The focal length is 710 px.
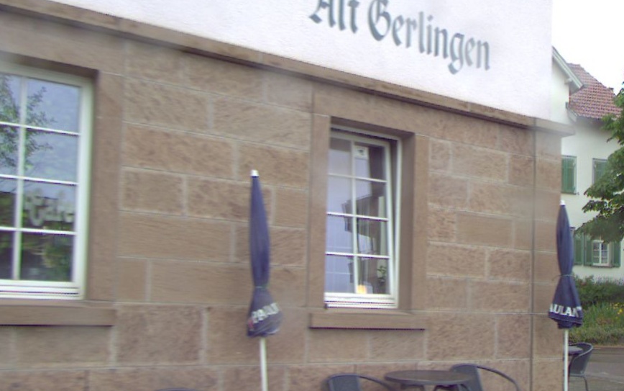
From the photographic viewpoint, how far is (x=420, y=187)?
6.04 meters

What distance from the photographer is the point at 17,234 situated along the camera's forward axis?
4.70 m

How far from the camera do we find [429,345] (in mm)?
5891

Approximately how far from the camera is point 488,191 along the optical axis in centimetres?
645

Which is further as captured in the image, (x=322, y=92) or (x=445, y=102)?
(x=445, y=102)

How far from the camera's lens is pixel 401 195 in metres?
5.99

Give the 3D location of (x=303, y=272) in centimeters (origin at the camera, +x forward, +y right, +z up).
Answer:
(538, -6, -56)

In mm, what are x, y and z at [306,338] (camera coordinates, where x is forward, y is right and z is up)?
(5338, -39, -1042)

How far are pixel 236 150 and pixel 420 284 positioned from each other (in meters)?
1.95

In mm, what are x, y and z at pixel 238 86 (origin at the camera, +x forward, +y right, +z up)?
(5299, -522, 748)

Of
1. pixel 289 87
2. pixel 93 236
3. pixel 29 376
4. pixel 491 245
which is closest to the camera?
pixel 29 376

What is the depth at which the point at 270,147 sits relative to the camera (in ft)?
17.6

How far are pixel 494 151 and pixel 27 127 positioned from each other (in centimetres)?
390

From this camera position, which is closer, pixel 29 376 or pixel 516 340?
pixel 29 376

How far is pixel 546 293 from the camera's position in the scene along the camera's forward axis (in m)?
6.60

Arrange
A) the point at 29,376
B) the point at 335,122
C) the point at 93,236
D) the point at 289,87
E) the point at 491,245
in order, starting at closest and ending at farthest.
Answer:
the point at 29,376 < the point at 93,236 < the point at 289,87 < the point at 335,122 < the point at 491,245

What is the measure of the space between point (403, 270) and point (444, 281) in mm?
412

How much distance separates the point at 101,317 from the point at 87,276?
303 millimetres

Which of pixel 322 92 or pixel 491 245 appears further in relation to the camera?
pixel 491 245

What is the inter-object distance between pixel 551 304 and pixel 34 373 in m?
4.36

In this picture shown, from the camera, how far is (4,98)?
4.86m

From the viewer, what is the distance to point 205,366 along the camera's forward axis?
4890mm

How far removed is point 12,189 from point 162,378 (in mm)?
1509
